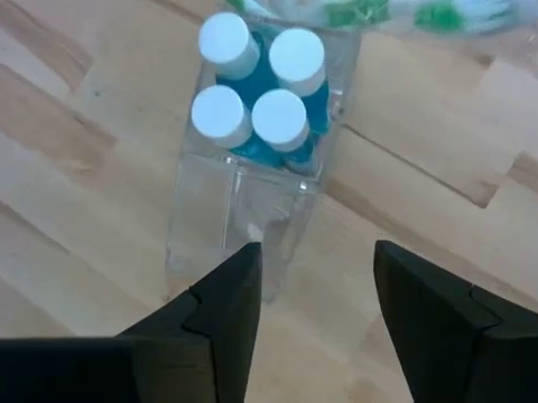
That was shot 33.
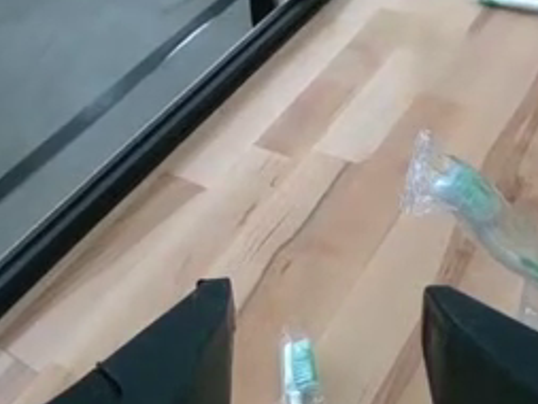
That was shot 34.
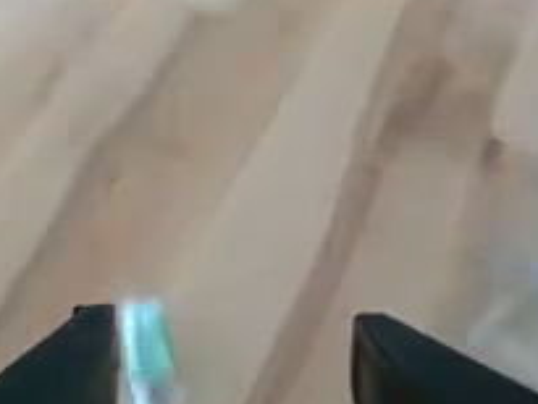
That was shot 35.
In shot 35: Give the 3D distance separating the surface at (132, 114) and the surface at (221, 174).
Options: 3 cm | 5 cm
5 cm
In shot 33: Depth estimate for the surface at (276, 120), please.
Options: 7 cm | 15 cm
15 cm
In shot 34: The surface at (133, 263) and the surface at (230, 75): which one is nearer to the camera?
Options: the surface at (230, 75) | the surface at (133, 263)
the surface at (133, 263)
